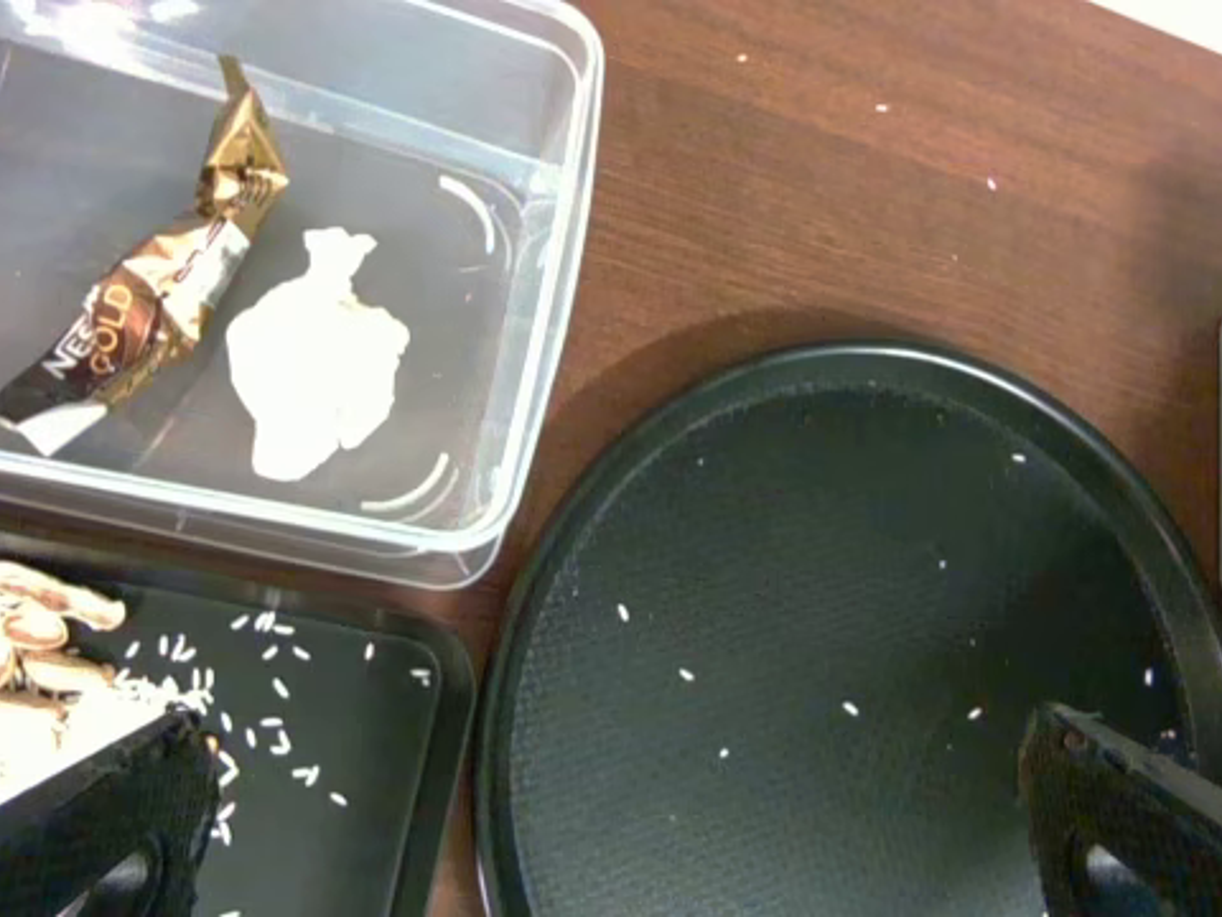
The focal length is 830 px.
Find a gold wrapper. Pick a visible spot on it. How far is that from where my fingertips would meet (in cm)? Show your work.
Where the fingertips would meet: at (614, 753), depth ≈ 9.5 cm
Gold wrapper: at (148, 304), depth ≈ 29.3 cm
Forward = object depth - fingertip depth = 29.3 - 9.5 = 19.8 cm
Right of the fingertips ≈ -16.8 cm
Down from the fingertips ≈ -8.9 cm
Total distance = √(forward² + right² + down²) = √(19.8² + (-16.8)² + (-8.9)²) = 27.4 cm
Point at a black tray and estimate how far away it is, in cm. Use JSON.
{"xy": [324, 857], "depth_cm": 29.9}
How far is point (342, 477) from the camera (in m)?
0.323
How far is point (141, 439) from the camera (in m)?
0.310
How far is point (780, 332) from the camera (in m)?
0.394
